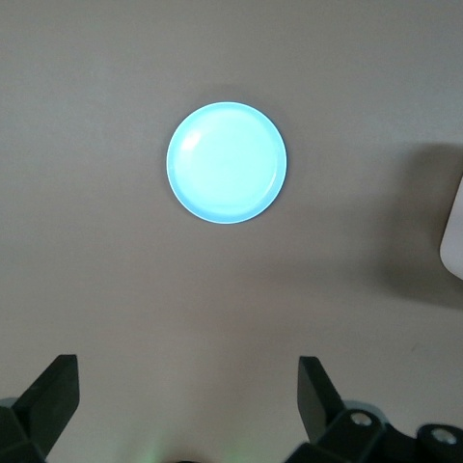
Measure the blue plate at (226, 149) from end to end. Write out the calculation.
True span ≈ 18.4 cm
Edges: (226, 102), (226, 223)
Span in the image = 223 - 102 = 121 px
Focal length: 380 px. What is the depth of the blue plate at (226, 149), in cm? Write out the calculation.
Depth = focal length · true span / span in the image = 380 · 18.4 / 121 = 57.8 cm
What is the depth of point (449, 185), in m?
0.58
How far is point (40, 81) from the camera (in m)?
0.58
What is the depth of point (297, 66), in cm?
56.1
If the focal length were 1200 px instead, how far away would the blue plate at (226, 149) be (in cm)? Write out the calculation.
Depth = focal length · true span / span in the image = 1200 · 18.4 / 121 = 182.5 cm
